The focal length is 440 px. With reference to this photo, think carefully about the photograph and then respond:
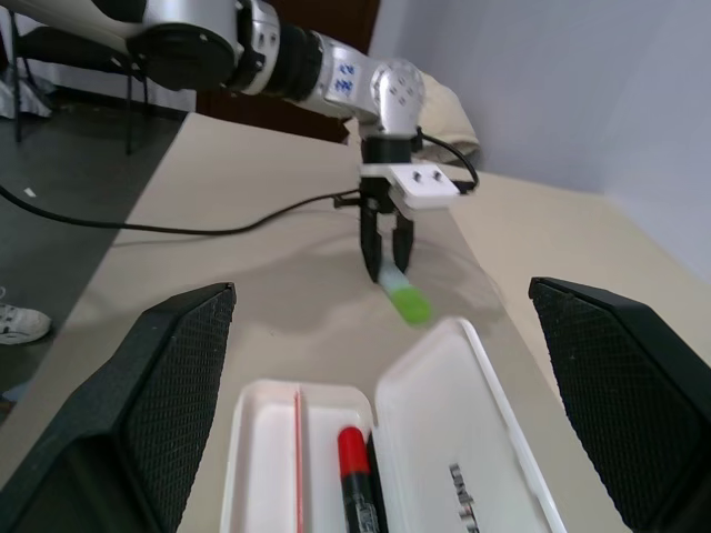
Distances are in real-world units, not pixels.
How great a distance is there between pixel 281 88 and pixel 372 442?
0.872 ft

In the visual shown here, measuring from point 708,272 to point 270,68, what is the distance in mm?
657

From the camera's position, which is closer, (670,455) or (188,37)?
(670,455)

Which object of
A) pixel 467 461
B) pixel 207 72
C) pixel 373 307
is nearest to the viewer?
pixel 467 461

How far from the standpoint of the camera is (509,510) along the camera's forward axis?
0.618 feet

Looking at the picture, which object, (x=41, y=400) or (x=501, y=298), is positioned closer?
(x=41, y=400)

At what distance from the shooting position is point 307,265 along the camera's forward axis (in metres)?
0.43

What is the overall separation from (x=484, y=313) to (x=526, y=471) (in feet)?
0.86

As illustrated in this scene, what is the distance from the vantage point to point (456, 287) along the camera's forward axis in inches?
18.15

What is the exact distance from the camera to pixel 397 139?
1.264ft

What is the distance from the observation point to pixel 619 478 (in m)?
0.07

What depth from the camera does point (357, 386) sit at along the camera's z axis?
1.075 feet

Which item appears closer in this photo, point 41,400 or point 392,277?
point 41,400

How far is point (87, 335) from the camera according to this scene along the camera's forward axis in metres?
0.31

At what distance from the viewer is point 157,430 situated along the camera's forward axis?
6.3 centimetres

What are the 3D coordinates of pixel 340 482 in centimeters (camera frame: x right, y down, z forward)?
(-0.5, 12.9, 25.9)

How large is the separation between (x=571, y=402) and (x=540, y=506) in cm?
12.3

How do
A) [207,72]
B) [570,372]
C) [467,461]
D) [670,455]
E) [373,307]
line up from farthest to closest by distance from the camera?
[373,307]
[207,72]
[467,461]
[570,372]
[670,455]

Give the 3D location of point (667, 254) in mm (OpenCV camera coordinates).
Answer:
(493, -18, 669)

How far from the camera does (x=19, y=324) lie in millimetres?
1106

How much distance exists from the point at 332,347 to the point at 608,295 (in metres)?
0.28

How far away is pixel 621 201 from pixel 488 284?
463mm

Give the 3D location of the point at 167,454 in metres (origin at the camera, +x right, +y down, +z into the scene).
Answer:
(-0.028, 0.028, 0.065)
